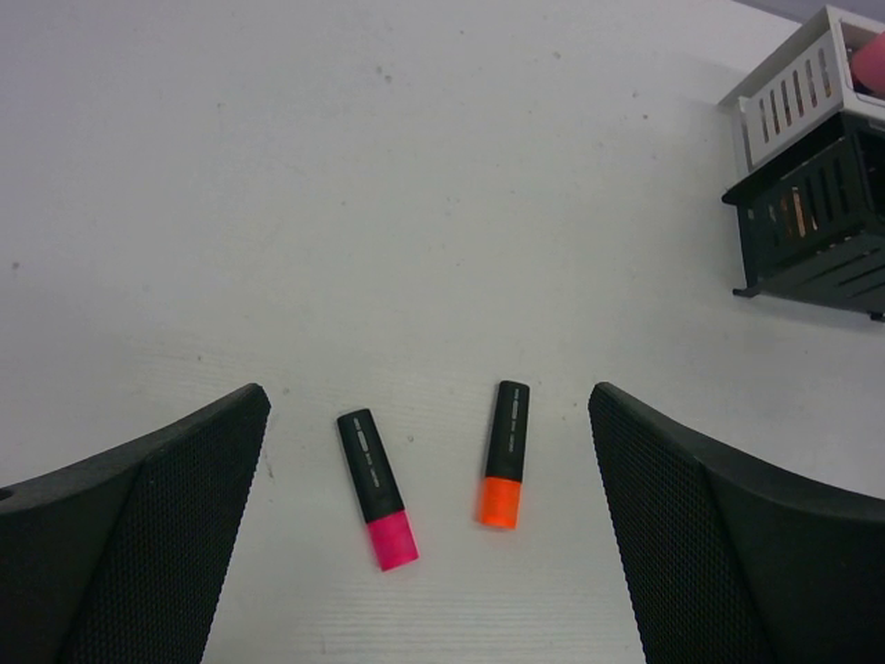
| the orange highlighter at x=502, y=483 distance from lens | 38 cm |
| the pink-capped highlighter at x=379, y=497 to the orange highlighter at x=502, y=483 straight line | 9 cm |
| the pink-capped highlighter at x=379, y=497 distance from lens | 35 cm |
